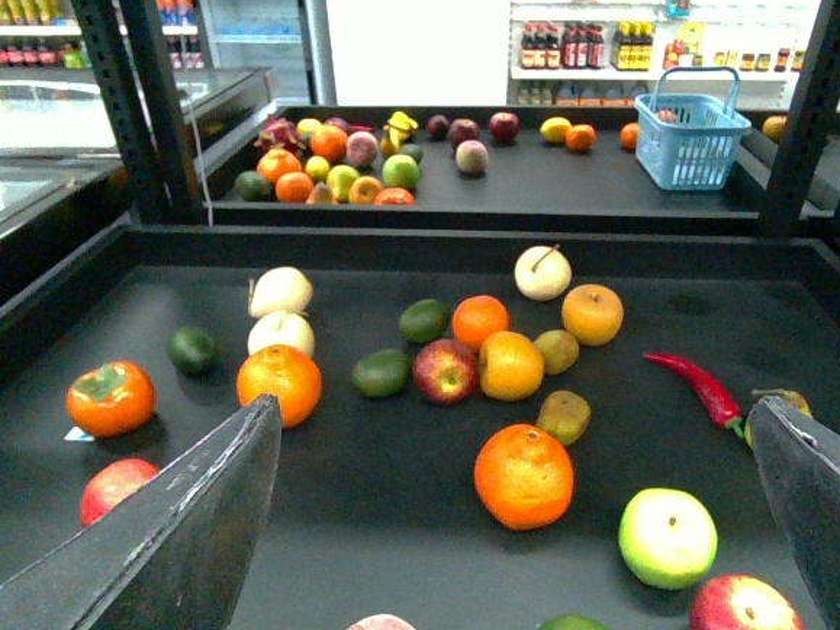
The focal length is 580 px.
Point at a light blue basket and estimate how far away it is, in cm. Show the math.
Pixel: (688, 154)
Edges: (639, 130), (751, 127)
Size in pixels = sqrt((751 - 639)**2 + (130 - 127)**2) = 112 px
True size ~ 25.7 cm
Distance = focal length * true size / size in pixels = 580 * 25.7 / 112 = 133.1 cm
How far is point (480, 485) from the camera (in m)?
0.569
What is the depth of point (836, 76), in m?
0.862
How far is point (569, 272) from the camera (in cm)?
92.4
